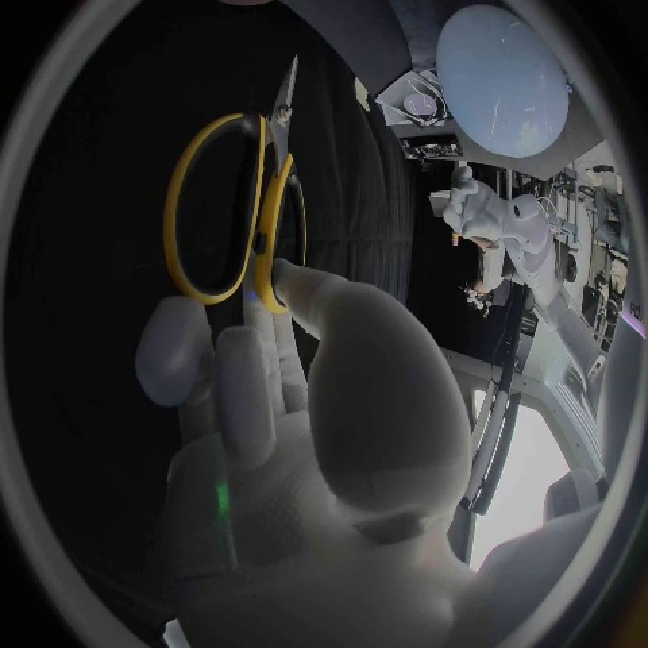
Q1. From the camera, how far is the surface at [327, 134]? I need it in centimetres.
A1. around 63.0 centimeters

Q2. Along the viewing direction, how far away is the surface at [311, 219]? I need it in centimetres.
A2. around 66.7 centimeters

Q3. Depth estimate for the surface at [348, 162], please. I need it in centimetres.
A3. around 79.9 centimeters

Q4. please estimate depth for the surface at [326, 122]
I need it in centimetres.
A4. around 60.6 centimeters

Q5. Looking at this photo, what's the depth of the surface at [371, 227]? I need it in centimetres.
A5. around 115.4 centimeters

